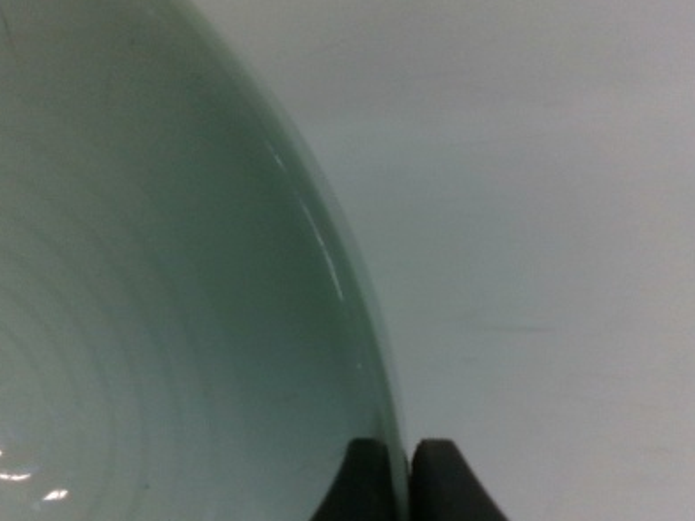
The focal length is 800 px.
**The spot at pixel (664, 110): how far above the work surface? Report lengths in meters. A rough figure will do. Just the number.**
0.00

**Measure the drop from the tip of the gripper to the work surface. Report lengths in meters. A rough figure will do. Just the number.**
0.16

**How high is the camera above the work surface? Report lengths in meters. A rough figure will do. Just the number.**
0.28

